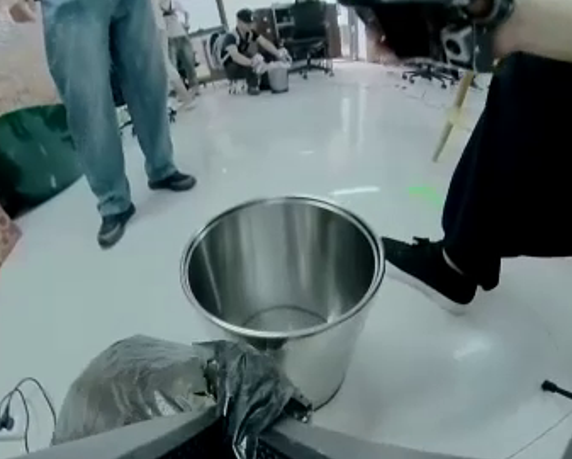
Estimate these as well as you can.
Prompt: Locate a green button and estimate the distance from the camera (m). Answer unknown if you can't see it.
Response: unknown

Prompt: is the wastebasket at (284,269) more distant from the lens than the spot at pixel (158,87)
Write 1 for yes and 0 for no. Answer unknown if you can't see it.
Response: 0

